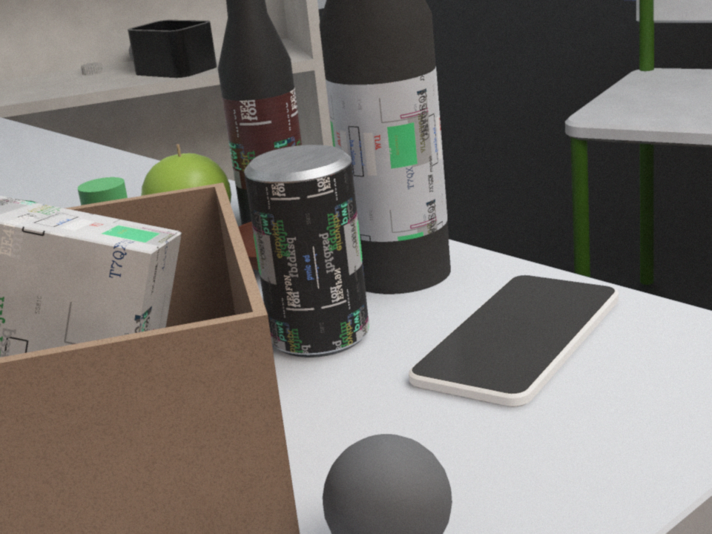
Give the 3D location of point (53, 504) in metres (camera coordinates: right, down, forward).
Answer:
(-0.130, 0.102, 0.457)

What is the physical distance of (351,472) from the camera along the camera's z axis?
454mm

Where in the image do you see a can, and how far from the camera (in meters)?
(308, 248), 0.641 meters

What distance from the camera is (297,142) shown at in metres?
0.879

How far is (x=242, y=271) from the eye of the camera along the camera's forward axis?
19.51 inches

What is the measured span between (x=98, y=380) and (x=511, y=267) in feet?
1.317

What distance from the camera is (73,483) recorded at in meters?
0.456

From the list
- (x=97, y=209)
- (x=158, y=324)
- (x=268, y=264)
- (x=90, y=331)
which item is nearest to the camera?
(x=90, y=331)

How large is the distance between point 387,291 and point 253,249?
14.4 cm

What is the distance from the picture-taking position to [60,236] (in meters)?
0.471

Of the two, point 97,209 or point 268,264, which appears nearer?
point 97,209

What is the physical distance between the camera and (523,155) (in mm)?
3232

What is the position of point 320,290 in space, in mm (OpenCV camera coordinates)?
(-22, 14, 652)

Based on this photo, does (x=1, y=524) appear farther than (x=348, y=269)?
No

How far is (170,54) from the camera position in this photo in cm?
172.2

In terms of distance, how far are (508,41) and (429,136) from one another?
4.315 metres

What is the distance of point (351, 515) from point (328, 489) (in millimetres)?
19

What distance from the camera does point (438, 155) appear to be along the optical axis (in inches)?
28.96
